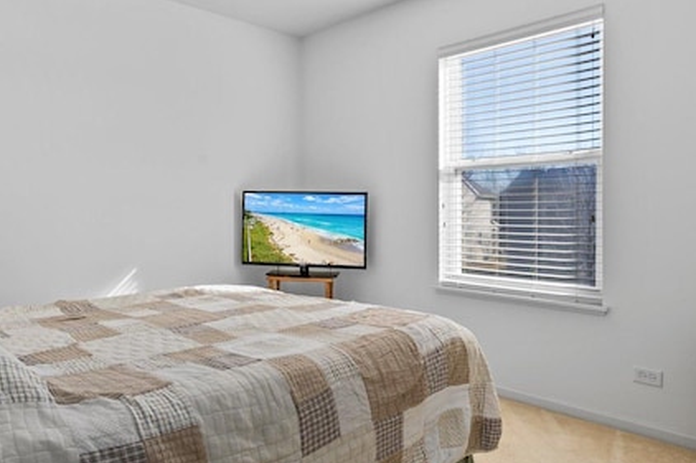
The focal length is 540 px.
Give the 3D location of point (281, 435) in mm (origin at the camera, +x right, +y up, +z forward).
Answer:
(-167, -504, 1329)

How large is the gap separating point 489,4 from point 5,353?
3.19m

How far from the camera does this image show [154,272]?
11.4 feet

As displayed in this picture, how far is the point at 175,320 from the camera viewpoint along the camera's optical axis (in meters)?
2.00

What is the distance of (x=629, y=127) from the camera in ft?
9.50

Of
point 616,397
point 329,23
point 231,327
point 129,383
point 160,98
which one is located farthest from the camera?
point 329,23

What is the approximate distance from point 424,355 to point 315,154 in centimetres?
277

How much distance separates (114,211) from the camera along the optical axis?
129 inches

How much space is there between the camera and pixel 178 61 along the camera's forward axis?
3.62 m

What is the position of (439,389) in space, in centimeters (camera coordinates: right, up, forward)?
(30, -54, 191)

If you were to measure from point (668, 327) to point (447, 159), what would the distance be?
4.99 ft

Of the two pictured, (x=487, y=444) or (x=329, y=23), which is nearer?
(x=487, y=444)

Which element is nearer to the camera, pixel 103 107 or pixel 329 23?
pixel 103 107

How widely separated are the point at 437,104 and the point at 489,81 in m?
0.34

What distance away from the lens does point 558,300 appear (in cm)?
315

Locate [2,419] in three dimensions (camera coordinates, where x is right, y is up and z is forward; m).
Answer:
(-0.62, -0.34, 0.90)

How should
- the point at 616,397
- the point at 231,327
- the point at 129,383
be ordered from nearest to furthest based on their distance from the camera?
the point at 129,383 < the point at 231,327 < the point at 616,397

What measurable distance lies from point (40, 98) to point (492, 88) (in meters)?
2.68

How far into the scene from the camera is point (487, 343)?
3.44 m

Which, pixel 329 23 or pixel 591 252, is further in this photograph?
pixel 329 23

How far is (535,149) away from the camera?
3.27 m

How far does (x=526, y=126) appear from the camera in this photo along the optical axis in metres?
3.30

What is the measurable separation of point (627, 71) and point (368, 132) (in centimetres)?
166
